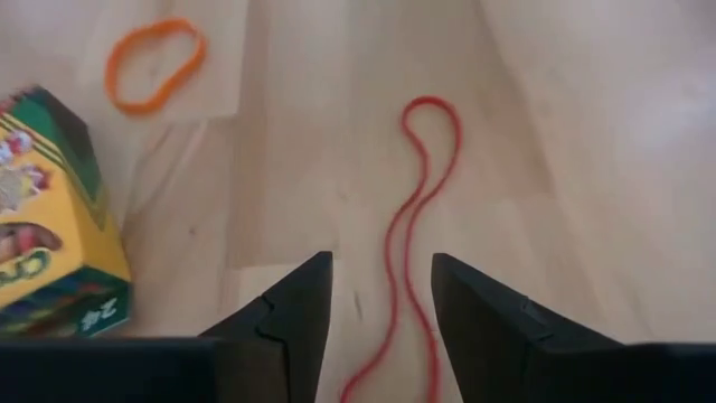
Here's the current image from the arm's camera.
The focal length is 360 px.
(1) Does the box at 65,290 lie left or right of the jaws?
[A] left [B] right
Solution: A
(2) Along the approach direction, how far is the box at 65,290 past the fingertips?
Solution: 8 mm
